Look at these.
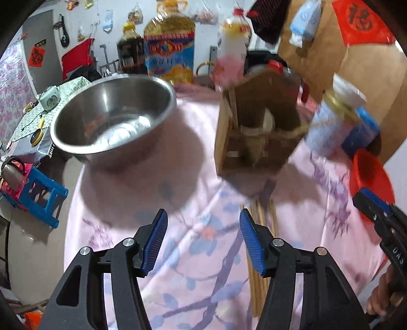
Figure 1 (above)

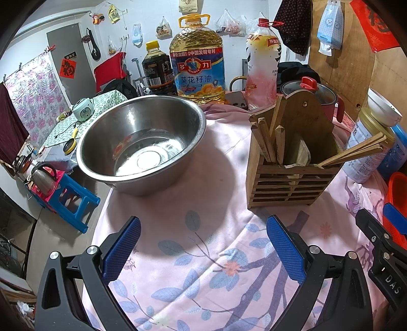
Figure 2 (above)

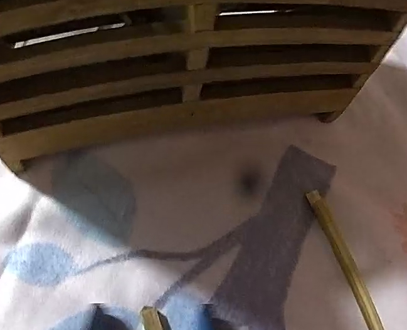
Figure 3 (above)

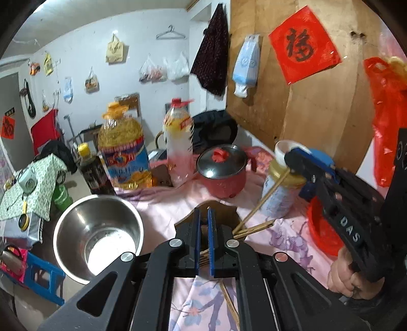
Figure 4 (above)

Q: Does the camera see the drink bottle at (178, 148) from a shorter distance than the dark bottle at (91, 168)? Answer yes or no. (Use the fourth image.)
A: No.
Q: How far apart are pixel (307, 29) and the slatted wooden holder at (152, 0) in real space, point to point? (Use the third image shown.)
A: 4.7 centimetres.
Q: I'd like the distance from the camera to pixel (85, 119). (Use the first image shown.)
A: 29.2 centimetres.
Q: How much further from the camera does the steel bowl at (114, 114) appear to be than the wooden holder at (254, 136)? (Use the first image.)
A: 12.8 centimetres.
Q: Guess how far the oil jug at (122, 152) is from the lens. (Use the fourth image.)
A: 44.8 centimetres.
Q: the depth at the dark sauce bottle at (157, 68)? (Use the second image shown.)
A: 31.1 centimetres.
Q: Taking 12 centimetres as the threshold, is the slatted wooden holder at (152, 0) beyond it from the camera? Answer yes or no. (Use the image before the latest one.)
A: No.
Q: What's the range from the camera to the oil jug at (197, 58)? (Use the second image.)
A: 35.4 centimetres.
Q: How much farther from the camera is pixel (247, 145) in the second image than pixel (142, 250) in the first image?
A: 31.0 centimetres.
